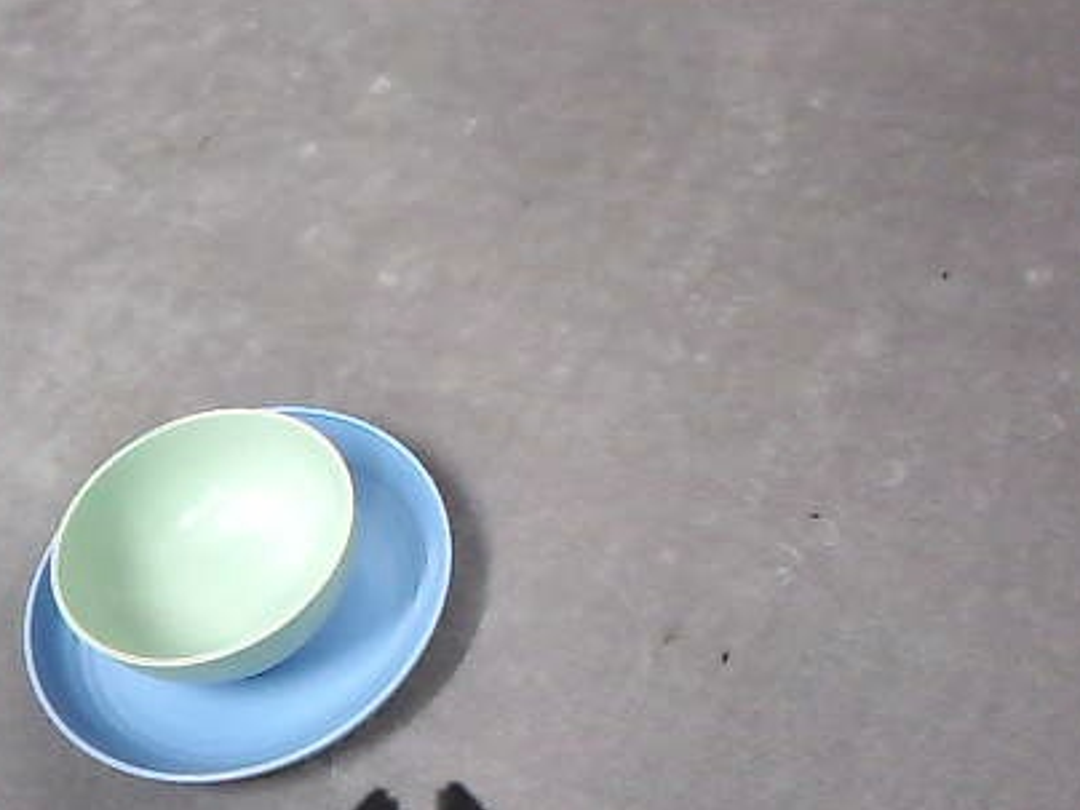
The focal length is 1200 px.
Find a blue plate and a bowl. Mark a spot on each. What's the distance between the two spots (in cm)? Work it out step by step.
Blue plate: at (172, 731), depth ~ 52.7 cm
Bowl: at (204, 544), depth ~ 56.9 cm
Difference across the image ~ 8.2 cm
Depth difference = 56.9 - 52.7 = 4.2 cm
Straight-line distance = sqrt(difference across the image**2 + depth difference**2) = sqrt(8.2**2 + 4.2**2) = 9.2 cm
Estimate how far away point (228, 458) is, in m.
0.56
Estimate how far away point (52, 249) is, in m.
0.75
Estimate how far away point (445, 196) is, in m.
0.70
